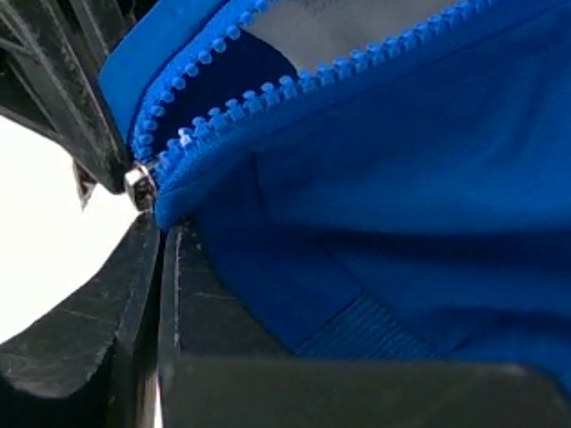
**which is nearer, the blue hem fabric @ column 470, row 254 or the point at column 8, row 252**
blue hem fabric @ column 470, row 254

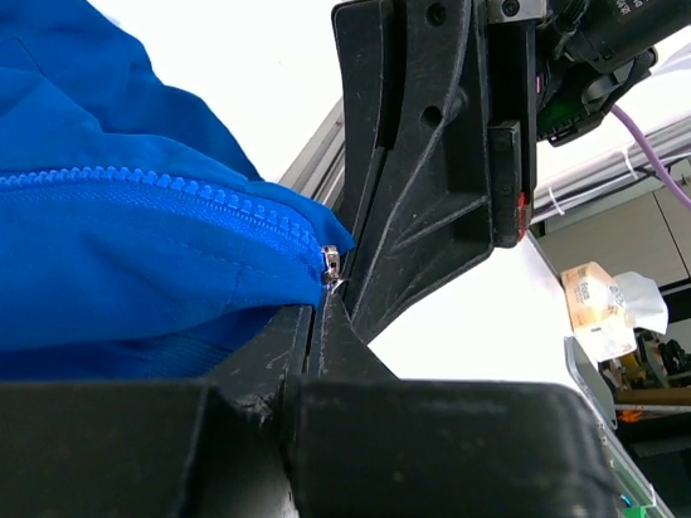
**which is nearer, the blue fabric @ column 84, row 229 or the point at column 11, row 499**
point at column 11, row 499

